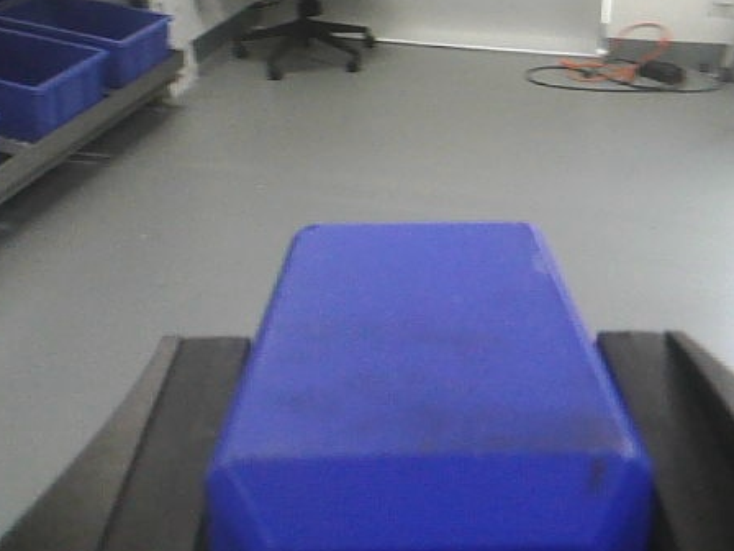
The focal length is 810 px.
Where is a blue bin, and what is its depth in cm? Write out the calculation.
Pixel: (430, 432)
Opposite edges: (231, 405), (621, 405)
Span in the image = 621 - 231 = 390 px
Physical span: about 4.1 cm
Depth = focal length * physical span / span in the image = 810 * 4.1 / 390 = 8.5 cm
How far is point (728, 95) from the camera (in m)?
3.009
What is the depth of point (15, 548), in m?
0.078
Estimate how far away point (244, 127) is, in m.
2.813
